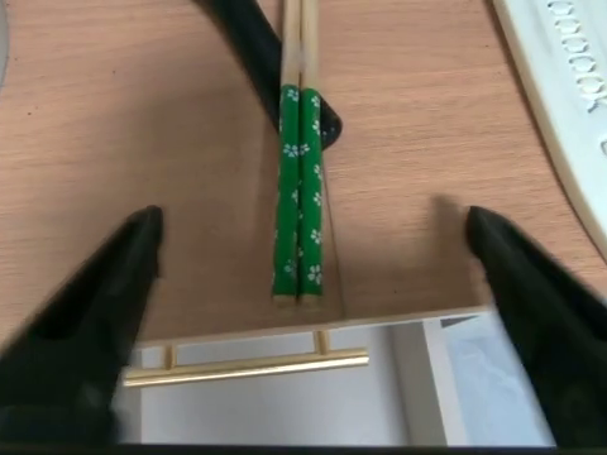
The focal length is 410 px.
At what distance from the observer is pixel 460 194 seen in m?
0.169

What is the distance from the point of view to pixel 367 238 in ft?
0.524

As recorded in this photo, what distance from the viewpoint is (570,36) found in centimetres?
19.0

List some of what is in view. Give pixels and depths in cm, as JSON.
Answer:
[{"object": "chopsticks", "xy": [299, 190], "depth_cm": 14.0}]

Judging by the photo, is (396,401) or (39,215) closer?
(39,215)

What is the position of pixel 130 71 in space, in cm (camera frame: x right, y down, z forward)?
(-8.0, -7.2, 18.6)

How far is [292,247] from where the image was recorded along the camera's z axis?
5.12 inches

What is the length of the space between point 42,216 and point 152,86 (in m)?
0.073

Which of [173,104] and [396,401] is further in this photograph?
[396,401]

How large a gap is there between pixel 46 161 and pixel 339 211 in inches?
4.82

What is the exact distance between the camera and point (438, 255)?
0.520 feet

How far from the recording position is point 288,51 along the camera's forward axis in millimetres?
172

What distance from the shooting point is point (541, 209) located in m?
0.167

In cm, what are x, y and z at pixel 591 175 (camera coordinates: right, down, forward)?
(11.1, -2.0, 16.4)

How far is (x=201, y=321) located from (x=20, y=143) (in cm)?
11.0

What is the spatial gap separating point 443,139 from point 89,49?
0.167 m

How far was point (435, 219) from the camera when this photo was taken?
164 millimetres

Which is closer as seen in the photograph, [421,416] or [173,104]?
[173,104]
